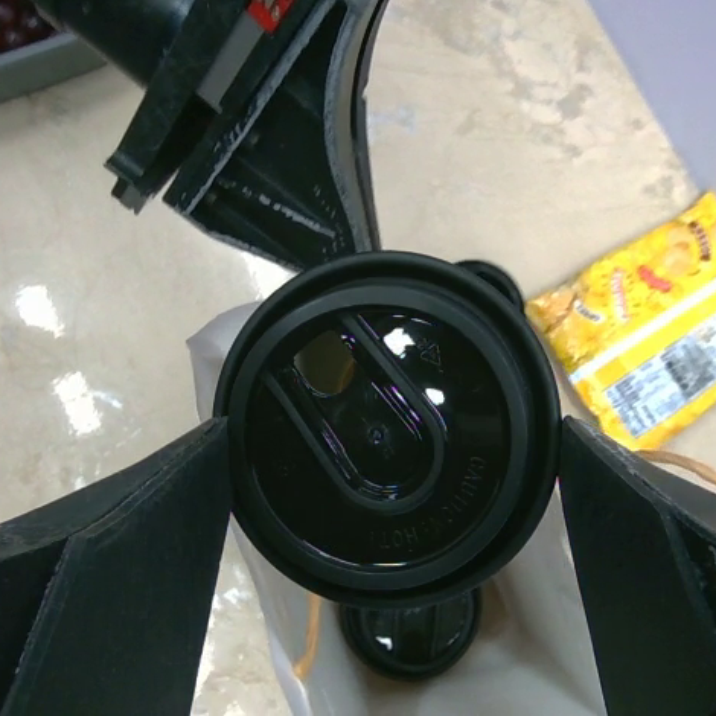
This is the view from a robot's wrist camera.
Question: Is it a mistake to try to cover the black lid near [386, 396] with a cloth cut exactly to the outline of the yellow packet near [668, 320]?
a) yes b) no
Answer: b

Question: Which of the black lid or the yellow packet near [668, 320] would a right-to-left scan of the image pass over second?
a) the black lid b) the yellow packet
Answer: a

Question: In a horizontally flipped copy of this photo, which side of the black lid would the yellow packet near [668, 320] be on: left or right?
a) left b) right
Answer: a

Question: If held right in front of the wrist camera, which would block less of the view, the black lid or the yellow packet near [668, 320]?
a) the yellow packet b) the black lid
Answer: b

